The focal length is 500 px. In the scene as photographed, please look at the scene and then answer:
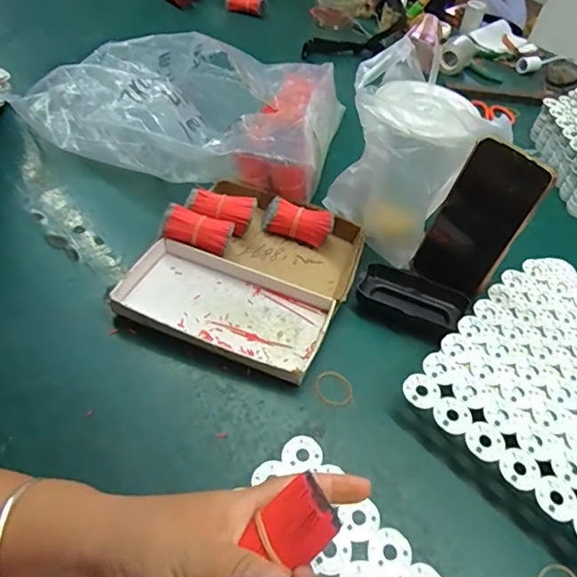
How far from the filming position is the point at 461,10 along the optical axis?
3.215 feet

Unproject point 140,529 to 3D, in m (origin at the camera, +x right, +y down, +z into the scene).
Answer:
(-0.071, 0.117, 0.258)

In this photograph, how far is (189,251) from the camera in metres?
0.52

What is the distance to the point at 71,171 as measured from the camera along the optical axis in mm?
613

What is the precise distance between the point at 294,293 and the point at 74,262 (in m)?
0.22

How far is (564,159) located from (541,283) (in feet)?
0.88

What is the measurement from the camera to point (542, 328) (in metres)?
0.47

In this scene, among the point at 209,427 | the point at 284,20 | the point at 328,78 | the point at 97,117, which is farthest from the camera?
the point at 284,20

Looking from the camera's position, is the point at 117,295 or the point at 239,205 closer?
the point at 117,295

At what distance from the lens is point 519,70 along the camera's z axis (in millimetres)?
897

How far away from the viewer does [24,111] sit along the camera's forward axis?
2.056 feet

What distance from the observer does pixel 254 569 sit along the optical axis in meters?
0.23

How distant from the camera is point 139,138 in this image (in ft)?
1.99

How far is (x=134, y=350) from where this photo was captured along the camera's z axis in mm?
457

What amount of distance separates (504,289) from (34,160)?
57.3 centimetres

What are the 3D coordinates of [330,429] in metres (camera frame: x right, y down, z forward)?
(0.036, 0.115, 0.419)

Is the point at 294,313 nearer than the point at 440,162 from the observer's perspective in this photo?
No

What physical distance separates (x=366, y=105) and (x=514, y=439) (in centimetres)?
30.8

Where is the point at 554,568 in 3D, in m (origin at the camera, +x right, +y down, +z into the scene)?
(0.196, 0.204, 0.363)

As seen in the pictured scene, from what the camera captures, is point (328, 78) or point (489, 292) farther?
point (328, 78)

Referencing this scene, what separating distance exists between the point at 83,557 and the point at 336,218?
389mm

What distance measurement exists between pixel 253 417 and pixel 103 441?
0.11 m

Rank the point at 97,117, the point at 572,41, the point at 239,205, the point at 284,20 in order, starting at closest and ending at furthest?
1. the point at 239,205
2. the point at 97,117
3. the point at 284,20
4. the point at 572,41
